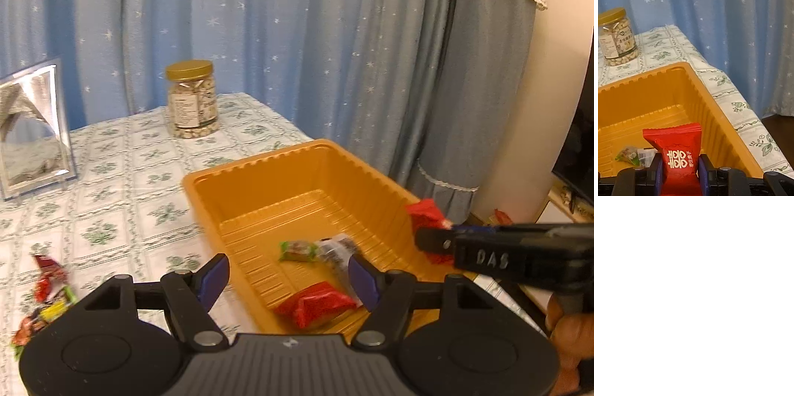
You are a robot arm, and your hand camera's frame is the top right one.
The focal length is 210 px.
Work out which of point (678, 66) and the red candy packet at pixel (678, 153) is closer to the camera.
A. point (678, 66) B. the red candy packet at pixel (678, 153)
B
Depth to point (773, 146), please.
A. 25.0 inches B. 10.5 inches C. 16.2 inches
B
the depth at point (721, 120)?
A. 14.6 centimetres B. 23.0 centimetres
B
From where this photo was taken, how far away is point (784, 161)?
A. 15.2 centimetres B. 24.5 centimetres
B
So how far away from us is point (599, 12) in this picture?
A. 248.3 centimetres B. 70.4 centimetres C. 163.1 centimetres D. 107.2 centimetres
B
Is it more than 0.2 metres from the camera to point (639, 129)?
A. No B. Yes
B
